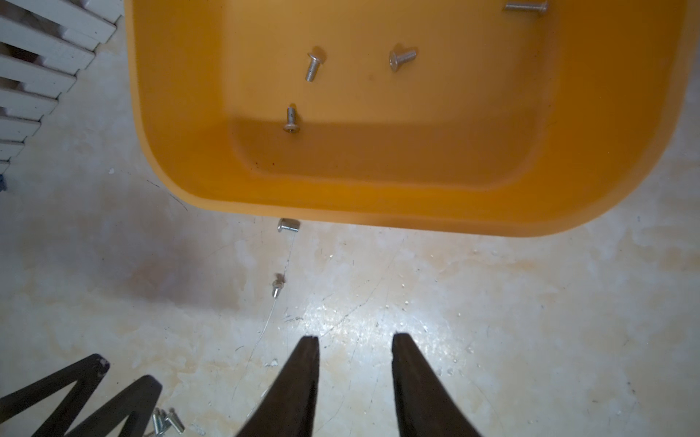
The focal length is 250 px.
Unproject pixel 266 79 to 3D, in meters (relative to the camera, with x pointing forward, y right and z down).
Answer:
(0.182, -0.063, -0.094)

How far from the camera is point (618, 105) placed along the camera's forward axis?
106mm

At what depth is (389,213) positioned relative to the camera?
11.4 centimetres

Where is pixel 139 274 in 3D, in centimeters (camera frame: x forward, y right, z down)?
(23.7, -20.4, 5.4)

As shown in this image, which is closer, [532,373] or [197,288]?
[532,373]

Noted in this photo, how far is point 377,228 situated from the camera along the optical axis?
0.183m

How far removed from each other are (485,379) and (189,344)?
25.8 cm

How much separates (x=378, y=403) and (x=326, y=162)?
18.6 centimetres

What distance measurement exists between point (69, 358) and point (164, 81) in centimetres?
32.6

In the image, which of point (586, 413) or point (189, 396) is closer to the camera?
point (586, 413)

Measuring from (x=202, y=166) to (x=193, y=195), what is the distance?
0.032 metres

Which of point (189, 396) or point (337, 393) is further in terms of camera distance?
point (189, 396)

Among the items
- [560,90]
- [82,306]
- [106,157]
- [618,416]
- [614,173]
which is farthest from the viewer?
[82,306]

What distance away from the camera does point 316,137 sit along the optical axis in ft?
0.591

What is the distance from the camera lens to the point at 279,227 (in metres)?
0.199

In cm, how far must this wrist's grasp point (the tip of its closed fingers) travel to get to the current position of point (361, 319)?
10.3

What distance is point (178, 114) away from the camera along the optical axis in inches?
6.02

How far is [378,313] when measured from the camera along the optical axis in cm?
19.1

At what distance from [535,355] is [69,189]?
16.89 inches

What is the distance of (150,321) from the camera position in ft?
0.790

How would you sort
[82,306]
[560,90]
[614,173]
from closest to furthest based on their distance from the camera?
[614,173]
[560,90]
[82,306]

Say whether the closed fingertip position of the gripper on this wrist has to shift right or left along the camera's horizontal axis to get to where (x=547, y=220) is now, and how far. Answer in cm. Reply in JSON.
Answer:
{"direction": "right", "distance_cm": 8.0}

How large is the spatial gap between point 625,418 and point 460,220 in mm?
193

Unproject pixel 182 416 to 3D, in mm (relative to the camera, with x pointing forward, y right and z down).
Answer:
(247, -171, 189)

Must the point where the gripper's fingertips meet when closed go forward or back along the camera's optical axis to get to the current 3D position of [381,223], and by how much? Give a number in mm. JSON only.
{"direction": "forward", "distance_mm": 20}

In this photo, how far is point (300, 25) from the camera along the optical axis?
0.172 meters

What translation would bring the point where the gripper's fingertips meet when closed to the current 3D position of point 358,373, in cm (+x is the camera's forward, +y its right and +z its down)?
(10.6, 0.6, 7.0)
